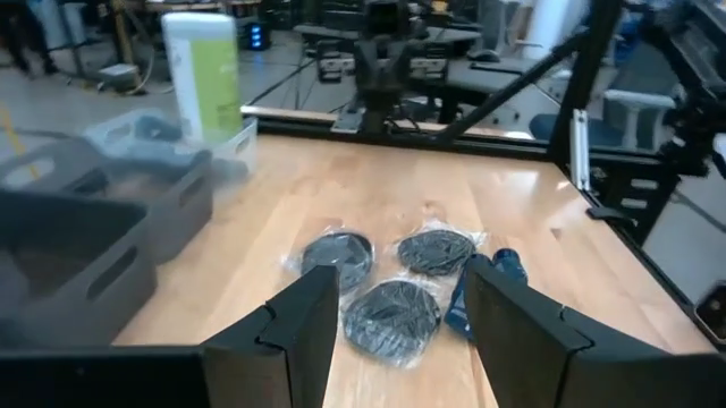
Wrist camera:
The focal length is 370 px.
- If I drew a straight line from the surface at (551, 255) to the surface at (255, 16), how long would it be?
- approx 214.4 inches
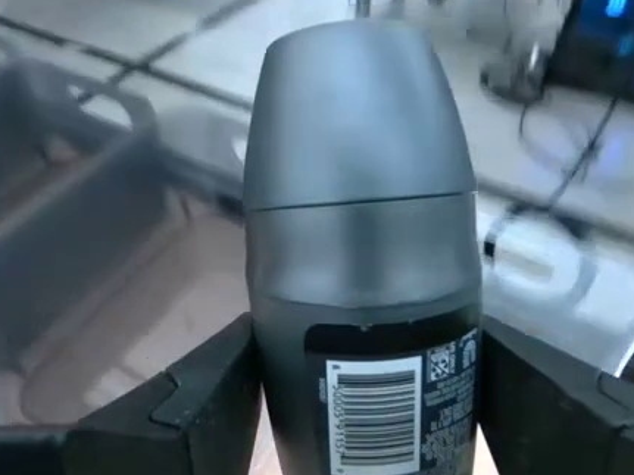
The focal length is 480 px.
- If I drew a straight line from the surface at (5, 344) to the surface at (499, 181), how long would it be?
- approx 66.2 inches
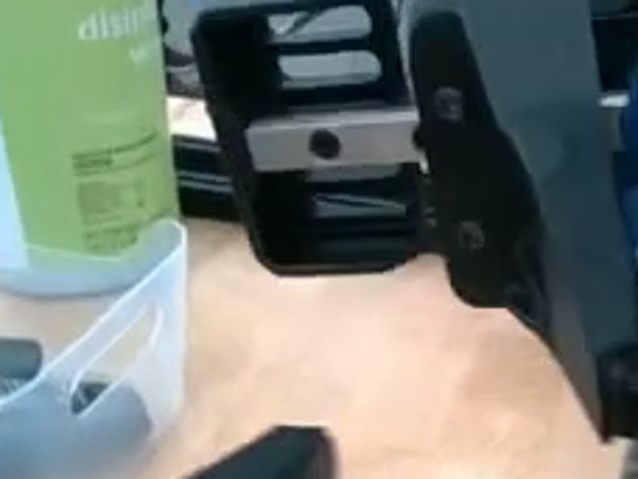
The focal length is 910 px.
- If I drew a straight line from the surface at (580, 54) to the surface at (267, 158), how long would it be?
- approx 3.0 inches
